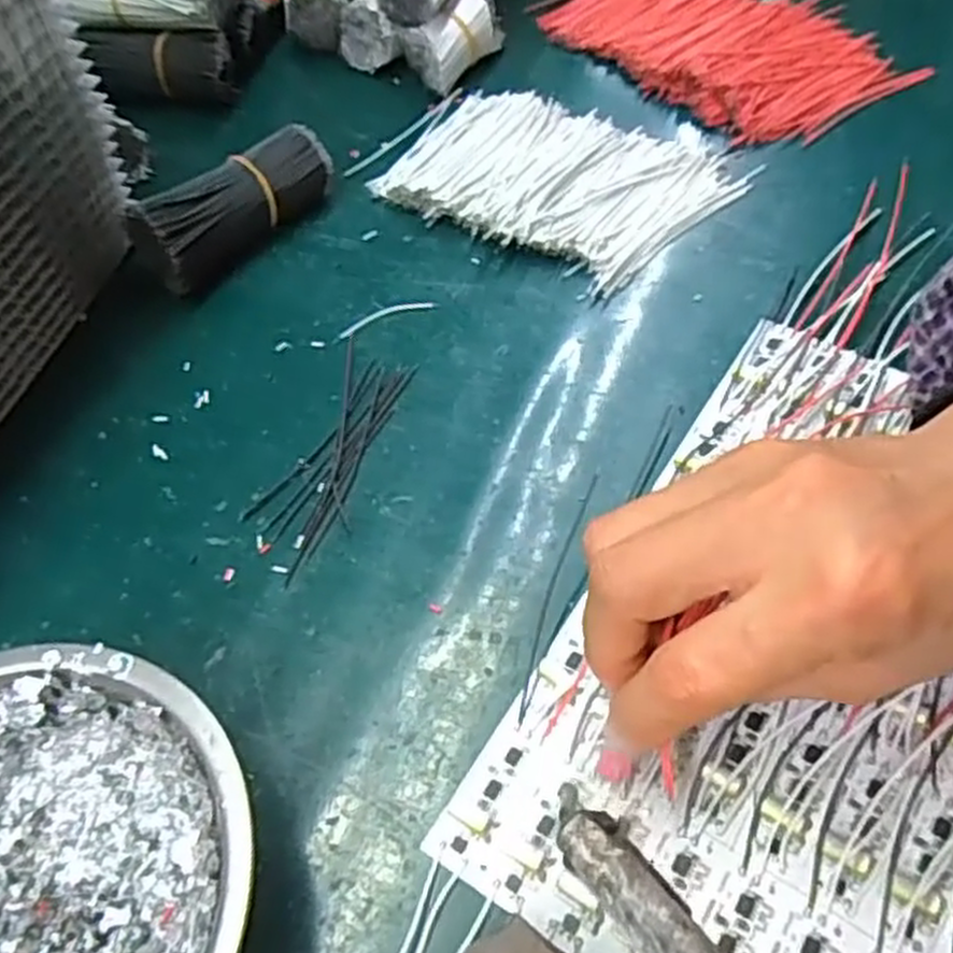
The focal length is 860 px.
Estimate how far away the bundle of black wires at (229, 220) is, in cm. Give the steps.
Edge pixels: (141, 260), (332, 163)
Real size ≈ 9.3 cm
Size in pixels = √((332 - 141)² + (260 - 163)²) = 214 px
Distance from the camera = focal length × real size / size in pixels = 860 × 9.3 / 214 = 37.4 cm
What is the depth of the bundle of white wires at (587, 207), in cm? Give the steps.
Edge pixels: (367, 188), (758, 170)
Real size ≈ 17.6 cm
Size in pixels = √((758 - 367)² + (188 - 170)²) = 391 px
Distance from the camera = focal length × real size / size in pixels = 860 × 17.6 / 391 = 38.7 cm
